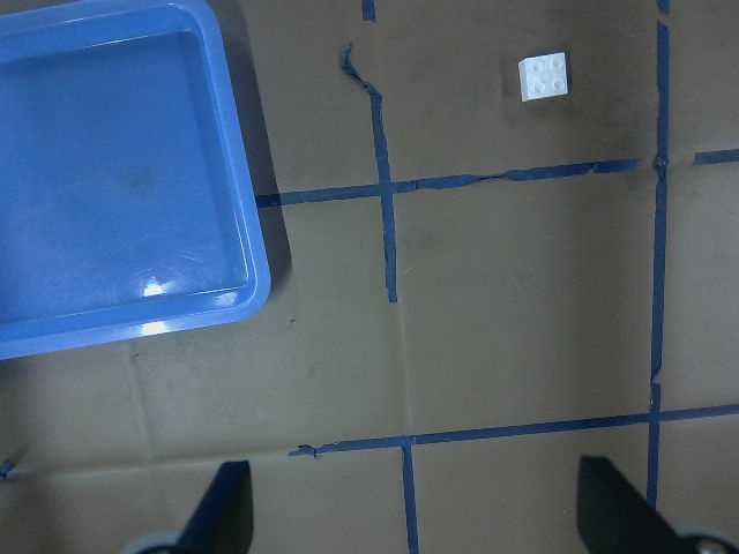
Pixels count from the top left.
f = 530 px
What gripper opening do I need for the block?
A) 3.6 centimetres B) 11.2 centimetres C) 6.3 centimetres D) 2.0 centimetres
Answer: A
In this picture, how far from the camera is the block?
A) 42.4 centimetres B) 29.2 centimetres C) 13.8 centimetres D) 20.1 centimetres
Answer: A
